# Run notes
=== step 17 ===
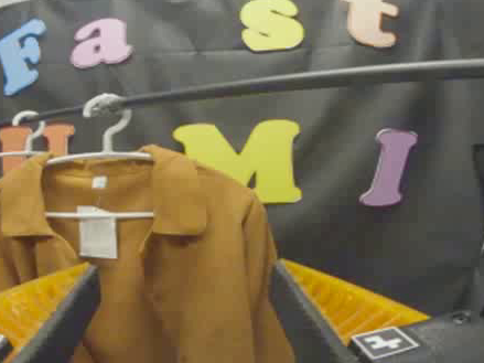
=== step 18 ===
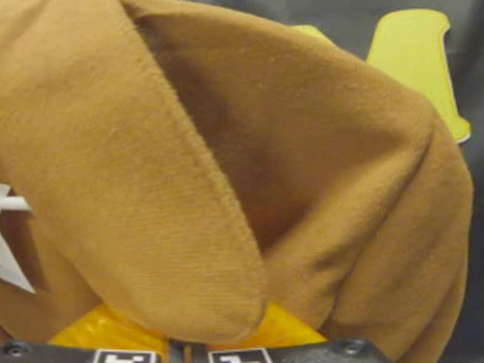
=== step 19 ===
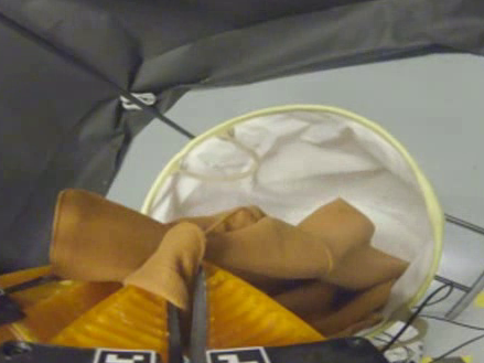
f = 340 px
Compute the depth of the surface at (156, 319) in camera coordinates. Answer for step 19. 9.7 cm
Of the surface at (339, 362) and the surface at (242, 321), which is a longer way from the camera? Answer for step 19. the surface at (242, 321)
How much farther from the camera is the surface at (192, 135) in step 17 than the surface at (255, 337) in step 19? 87.8 cm
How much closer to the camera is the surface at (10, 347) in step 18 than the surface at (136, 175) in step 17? 36.8 cm
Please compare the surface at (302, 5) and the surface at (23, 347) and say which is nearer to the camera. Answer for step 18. the surface at (23, 347)
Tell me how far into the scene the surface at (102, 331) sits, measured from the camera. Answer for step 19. 8.7 cm
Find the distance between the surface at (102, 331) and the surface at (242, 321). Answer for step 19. 4.4 cm
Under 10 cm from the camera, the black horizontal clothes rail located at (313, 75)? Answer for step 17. no
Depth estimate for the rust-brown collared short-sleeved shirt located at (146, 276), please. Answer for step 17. 43.8 cm
